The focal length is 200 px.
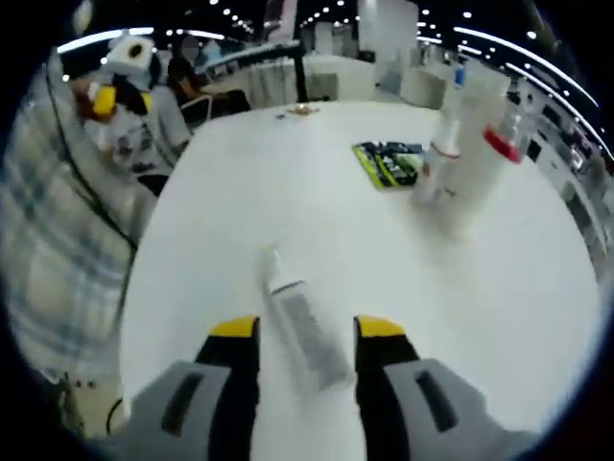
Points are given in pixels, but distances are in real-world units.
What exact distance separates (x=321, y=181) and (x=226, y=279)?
16.2cm

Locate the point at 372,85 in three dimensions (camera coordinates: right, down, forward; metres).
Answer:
(0.639, -1.403, 1.528)

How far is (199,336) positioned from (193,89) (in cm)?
159.4

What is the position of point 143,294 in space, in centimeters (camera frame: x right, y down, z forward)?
(-18.2, 7.2, 15.9)

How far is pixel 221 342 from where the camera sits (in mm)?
76

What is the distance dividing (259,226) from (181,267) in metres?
0.097

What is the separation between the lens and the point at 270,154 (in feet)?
0.985

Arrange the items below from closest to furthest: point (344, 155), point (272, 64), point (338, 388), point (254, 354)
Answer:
point (254, 354), point (338, 388), point (344, 155), point (272, 64)

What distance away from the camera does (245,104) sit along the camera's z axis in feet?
4.304

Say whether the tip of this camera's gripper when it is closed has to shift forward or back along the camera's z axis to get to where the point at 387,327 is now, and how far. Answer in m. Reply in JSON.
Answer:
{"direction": "back", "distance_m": 0.036}

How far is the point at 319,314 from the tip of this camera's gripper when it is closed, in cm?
2.6

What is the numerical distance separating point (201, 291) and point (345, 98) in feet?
6.660

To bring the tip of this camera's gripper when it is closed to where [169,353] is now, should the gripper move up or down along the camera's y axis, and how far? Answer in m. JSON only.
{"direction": "down", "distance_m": 0.058}

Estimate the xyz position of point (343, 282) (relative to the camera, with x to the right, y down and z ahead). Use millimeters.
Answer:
(31, 46, 167)

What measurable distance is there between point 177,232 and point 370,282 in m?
0.223

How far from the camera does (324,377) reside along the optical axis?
119mm

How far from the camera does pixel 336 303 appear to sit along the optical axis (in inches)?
6.14

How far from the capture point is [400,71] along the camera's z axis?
255.5 cm

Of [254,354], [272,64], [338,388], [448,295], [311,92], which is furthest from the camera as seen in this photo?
[311,92]

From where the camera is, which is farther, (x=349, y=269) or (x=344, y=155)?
(x=344, y=155)

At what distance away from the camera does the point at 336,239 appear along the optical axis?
0.638 ft

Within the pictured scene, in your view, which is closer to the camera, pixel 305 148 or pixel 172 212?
pixel 172 212

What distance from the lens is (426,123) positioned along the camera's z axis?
0.398 metres

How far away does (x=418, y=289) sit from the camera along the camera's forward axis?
0.156 metres

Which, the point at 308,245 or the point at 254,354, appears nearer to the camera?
the point at 254,354

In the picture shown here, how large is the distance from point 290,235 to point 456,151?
193mm

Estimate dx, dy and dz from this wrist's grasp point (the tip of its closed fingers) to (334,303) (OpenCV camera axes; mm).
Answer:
(11, 6, 28)
